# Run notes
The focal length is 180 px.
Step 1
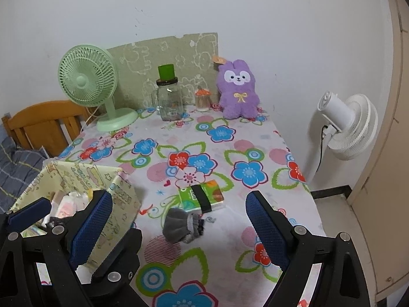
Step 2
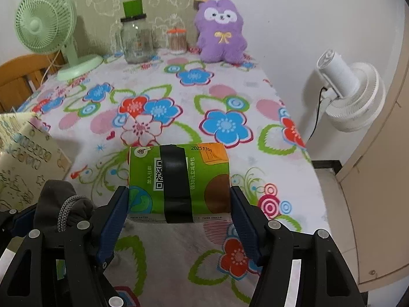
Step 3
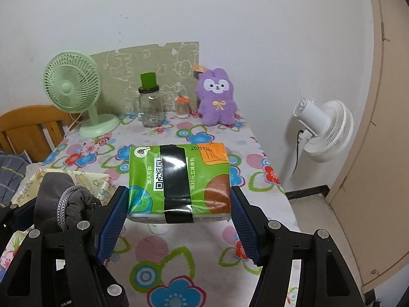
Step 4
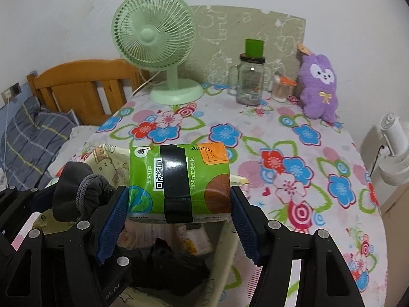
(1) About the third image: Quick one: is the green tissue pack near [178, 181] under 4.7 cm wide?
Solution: no
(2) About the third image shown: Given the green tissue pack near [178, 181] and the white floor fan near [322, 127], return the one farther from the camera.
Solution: the white floor fan
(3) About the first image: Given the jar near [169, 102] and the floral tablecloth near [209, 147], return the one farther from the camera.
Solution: the jar
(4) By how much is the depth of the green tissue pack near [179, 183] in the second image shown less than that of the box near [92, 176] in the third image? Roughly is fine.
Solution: 17 cm
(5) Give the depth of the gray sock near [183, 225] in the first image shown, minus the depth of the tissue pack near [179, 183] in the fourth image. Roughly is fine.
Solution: 13 cm
